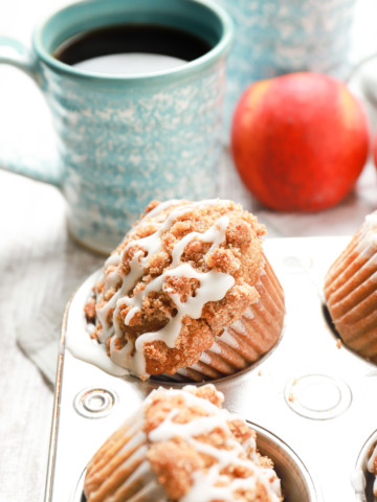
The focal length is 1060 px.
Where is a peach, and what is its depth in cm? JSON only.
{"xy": [300, 141], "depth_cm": 52.6}
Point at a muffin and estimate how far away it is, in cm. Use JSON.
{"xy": [187, 292], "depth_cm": 39.0}
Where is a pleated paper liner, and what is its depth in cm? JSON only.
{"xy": [242, 336], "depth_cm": 41.1}
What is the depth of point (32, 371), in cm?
48.2
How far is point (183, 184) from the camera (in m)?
0.514
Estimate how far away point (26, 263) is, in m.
0.542
